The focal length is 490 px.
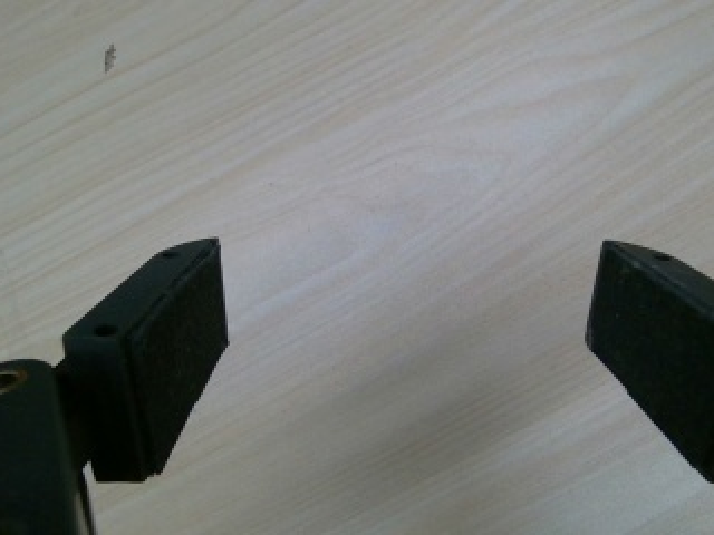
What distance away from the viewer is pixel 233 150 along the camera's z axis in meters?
0.21

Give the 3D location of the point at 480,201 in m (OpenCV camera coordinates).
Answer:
(0.048, -0.025, 0.186)

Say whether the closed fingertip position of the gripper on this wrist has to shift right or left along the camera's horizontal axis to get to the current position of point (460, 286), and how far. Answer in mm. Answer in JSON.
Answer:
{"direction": "right", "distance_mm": 24}

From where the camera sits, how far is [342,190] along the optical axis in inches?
7.82

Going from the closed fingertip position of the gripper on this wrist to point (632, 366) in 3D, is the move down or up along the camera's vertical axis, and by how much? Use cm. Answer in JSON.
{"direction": "down", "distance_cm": 1.7}

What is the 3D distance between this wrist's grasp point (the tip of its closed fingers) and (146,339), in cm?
5.9

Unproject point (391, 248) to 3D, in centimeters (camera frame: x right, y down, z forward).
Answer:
(1.4, -0.7, 18.7)

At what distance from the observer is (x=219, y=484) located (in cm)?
17.5

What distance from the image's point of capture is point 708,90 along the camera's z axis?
18.1cm

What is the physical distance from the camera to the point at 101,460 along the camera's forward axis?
0.250 ft

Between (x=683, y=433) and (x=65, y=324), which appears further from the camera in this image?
(x=65, y=324)

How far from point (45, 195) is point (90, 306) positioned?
63mm

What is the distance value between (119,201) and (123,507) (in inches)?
4.92

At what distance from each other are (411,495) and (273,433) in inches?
2.11

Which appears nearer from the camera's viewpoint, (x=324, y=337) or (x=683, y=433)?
(x=683, y=433)

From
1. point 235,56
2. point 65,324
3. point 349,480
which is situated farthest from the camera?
point 235,56

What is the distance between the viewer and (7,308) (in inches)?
8.39

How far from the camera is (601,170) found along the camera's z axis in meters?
0.18

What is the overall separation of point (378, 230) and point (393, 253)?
0.01 m

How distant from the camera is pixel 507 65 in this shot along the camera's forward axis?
0.657 feet

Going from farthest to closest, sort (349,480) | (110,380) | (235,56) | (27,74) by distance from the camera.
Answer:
(27,74) → (235,56) → (349,480) → (110,380)

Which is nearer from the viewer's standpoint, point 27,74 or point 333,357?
point 333,357

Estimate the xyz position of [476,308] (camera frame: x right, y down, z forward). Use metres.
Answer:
(0.043, 0.015, 0.175)

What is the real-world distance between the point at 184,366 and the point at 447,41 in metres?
0.18

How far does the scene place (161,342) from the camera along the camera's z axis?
80 mm

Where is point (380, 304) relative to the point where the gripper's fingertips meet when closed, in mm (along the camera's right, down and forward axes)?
(-5, 12, 71)

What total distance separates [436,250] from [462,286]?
0.02 meters
